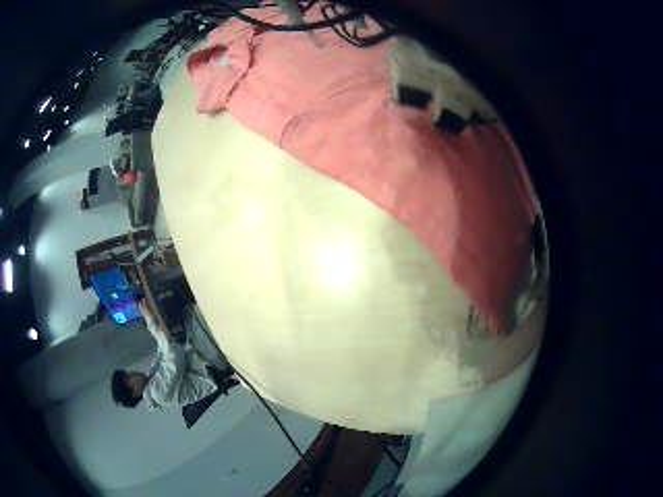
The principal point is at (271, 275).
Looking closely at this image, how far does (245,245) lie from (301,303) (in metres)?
0.080

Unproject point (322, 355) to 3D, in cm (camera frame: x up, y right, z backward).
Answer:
(-7.9, 5.1, -13.9)

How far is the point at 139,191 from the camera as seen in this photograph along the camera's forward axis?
2.023m

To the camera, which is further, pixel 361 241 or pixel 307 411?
pixel 307 411

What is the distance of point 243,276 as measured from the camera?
0.176 m

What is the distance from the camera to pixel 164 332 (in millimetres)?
791

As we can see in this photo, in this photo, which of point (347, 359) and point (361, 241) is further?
point (347, 359)

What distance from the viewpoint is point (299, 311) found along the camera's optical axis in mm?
140

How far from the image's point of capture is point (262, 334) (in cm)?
19.3

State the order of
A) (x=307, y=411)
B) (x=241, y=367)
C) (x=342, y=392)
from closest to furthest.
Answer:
(x=342, y=392)
(x=307, y=411)
(x=241, y=367)

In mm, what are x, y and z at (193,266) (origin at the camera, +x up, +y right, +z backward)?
(17, -141, -265)

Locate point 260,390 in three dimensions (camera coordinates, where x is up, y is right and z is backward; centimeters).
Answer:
(-24.1, -2.2, -27.7)

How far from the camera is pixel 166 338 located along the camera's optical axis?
0.799m

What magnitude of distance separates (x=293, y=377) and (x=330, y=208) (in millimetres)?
205

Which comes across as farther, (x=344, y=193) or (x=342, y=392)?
(x=342, y=392)

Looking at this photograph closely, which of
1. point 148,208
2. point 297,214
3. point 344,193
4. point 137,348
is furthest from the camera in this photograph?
point 148,208

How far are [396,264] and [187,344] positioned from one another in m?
1.278

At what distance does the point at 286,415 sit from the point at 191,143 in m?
2.002

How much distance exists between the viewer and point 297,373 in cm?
17.6

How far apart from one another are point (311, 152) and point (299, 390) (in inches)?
10.50

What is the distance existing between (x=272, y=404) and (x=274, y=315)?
6.351ft

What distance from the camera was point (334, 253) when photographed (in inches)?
4.02

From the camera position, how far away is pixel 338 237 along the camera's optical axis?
0.316 feet
